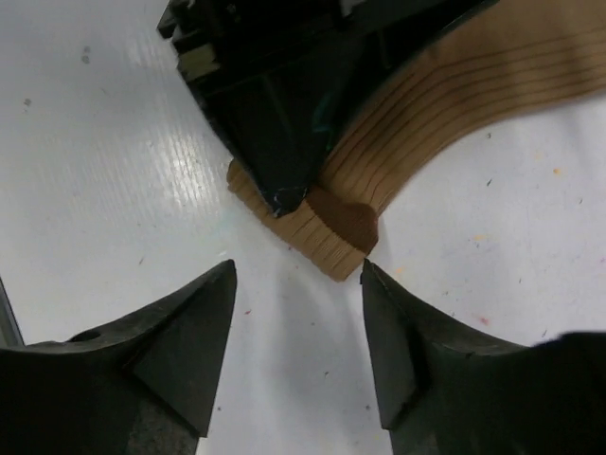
Q1. What's the camera's distance to the point at x=294, y=372?
A: 49.1 cm
B: 75.2 cm
C: 20.9 cm
D: 32.0 cm
A1. C

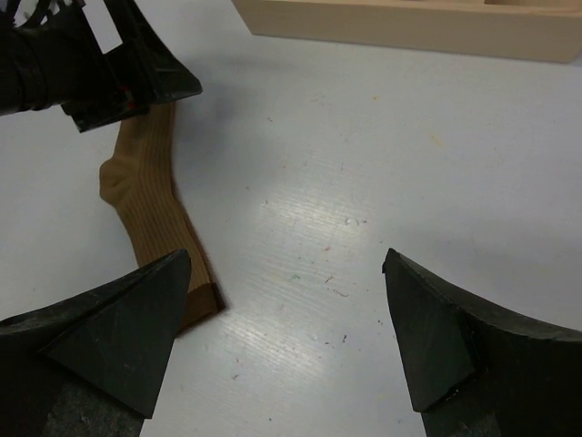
Q2. What's the camera's distance to the point at x=313, y=348?
A: 31.2 cm
B: 44.4 cm
A2. A

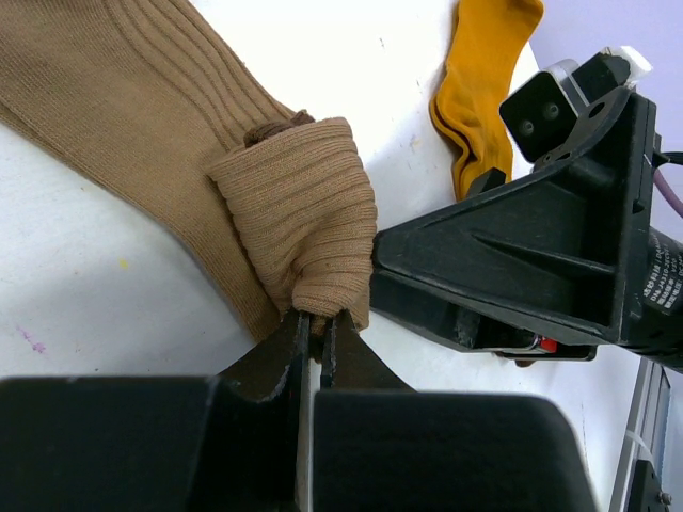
Q3. What's the camera's distance to the point at x=664, y=373?
A: 54.8 cm
B: 30.4 cm
A3. A

